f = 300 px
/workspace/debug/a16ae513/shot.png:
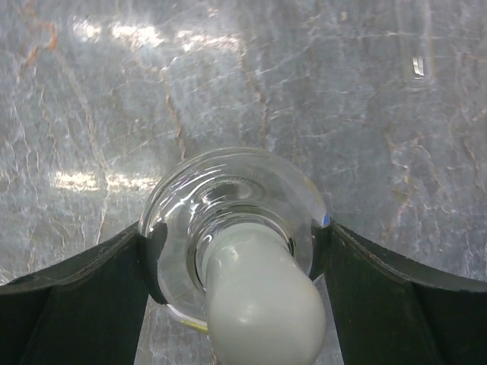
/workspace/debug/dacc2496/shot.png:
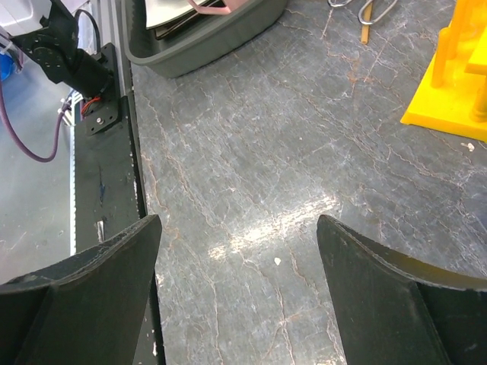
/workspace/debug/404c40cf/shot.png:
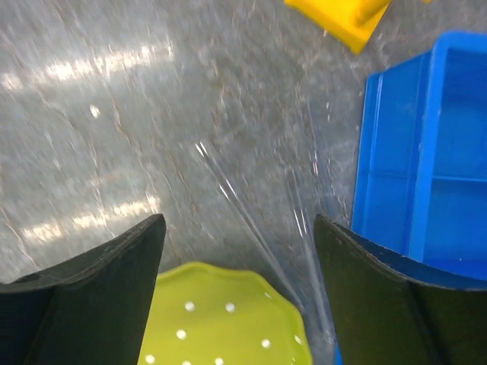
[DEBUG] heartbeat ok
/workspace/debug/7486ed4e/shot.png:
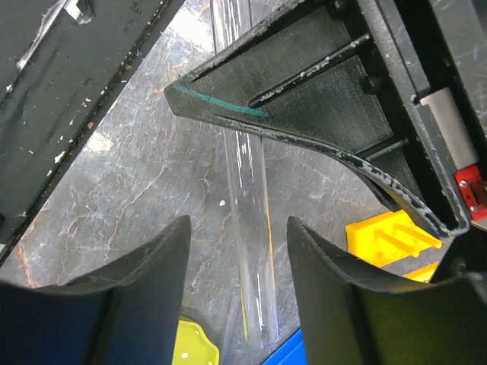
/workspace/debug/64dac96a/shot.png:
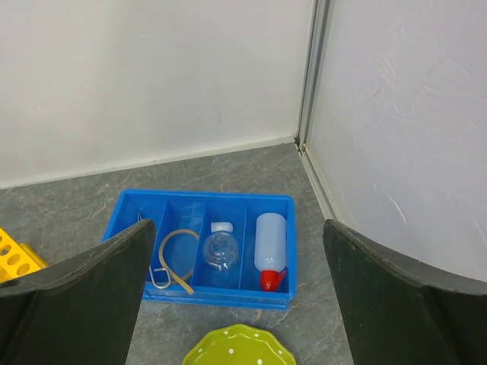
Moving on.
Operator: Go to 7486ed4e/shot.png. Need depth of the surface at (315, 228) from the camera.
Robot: Around 39.0 cm.
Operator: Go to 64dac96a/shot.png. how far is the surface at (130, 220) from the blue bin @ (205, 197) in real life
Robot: Around 17.3 cm.
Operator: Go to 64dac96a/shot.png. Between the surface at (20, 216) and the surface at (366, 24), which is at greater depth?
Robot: The surface at (20, 216).
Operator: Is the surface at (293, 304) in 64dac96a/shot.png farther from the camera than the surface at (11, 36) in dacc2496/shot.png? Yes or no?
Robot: Yes.
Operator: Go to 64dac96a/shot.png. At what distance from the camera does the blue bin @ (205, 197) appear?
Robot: Around 58.9 cm.
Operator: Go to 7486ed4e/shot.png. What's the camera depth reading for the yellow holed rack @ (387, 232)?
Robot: Around 41.3 cm.
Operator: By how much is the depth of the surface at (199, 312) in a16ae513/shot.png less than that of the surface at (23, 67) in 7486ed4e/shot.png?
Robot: 12.9 cm.
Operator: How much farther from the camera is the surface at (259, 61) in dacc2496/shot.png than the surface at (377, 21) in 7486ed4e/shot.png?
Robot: 30.5 cm.
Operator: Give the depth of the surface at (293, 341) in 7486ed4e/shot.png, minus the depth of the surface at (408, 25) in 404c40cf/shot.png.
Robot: 15.0 cm.
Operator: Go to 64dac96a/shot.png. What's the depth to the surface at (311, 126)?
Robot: Around 75.6 cm.
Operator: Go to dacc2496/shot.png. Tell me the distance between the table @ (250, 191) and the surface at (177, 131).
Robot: Around 15.2 cm.
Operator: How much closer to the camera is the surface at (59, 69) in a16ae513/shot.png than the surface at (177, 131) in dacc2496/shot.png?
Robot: 25.6 cm.
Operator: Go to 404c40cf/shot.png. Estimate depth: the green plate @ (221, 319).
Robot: Around 25.7 cm.
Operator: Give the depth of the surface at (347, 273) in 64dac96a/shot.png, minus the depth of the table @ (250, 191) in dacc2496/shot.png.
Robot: -22.5 cm.
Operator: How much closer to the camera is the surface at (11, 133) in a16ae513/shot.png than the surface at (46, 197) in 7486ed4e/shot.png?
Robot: 11.5 cm.
